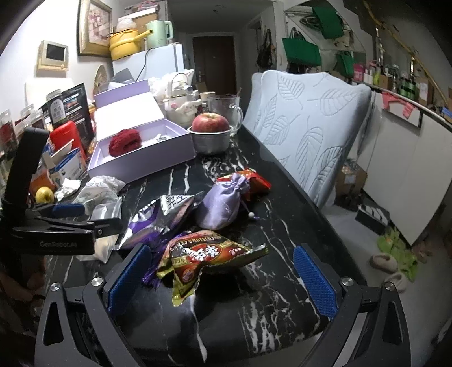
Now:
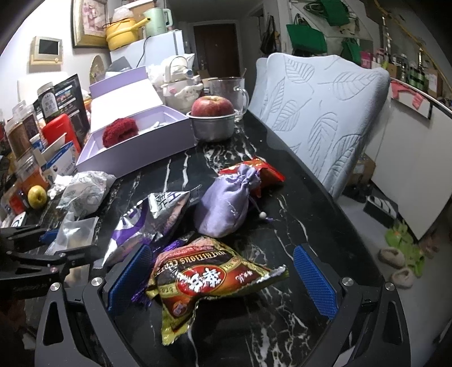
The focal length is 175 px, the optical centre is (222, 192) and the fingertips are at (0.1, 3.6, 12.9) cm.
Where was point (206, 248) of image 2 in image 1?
[207, 234]
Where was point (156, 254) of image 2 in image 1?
[165, 243]
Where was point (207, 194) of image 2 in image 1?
[207, 196]
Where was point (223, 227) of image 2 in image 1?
[219, 221]
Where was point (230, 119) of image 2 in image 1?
[226, 134]
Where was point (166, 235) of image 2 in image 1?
[173, 230]
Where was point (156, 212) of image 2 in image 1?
[166, 210]
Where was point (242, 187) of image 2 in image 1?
[235, 191]
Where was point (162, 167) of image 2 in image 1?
[165, 176]
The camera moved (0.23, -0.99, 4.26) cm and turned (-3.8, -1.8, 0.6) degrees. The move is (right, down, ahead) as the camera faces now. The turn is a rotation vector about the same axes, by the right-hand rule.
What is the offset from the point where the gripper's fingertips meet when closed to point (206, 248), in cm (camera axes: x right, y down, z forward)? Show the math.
In image 1: (207, 234)
Lens distortion: small
Corrected for the turn = (207, 234) rotated by (3.8, 1.8, -0.6) degrees = (213, 222)
Shift in y = 222 - 248 = -26 px
Pixels from centre = 222 - 192 = 30 px
Depth = (focal length * move down - pixels from centre * move ahead) / shift = (175 * (-0.99) - 30 * 4.26) / (-26) = (-173.25 - 127.8) / (-26) = -301.05 / (-26) = 11.6 cm
Right of the camera = (x - centre x) * depth / focal length = (206 - 222) * 11.6 / 175 = -1.1 cm
Down from the camera = (y - centre y) * depth / focal length = (248 - 192) * 11.6 / 175 = 3.7 cm
Offset = (right, down, depth) - fingertips = (-1.1, 3.7, 11.6) - (0.1, 3.6, 12.9) = (-1.2, 0.1, -1.3) cm
If I closed now, would that point be between the fingertips? yes
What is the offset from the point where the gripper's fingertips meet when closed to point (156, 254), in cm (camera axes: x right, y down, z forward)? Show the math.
In image 1: (165, 243)
Lens distortion: large, but it mostly cancels out here
Corrected for the turn = (165, 243) rotated by (3.8, 1.8, -0.6) degrees = (172, 231)
Shift in y = 231 - 254 = -23 px
Pixels from centre = 231 - 192 = 39 px
Depth = (focal length * move down - pixels from centre * move ahead) / shift = (175 * (-0.99) - 39 * 4.26) / (-23) = (-173.25 - 166.14) / (-23) = -339.39 / (-23) = 14.8 cm
Right of the camera ~ -6.1 cm
Down from the camera ~ 5.7 cm
Offset = (right, down, depth) - fingertips = (-6.1, 5.7, 14.8) - (0.1, 3.6, 12.9) = (-6.2, 2.1, 1.9) cm
If I closed now, would that point be between the fingertips? no
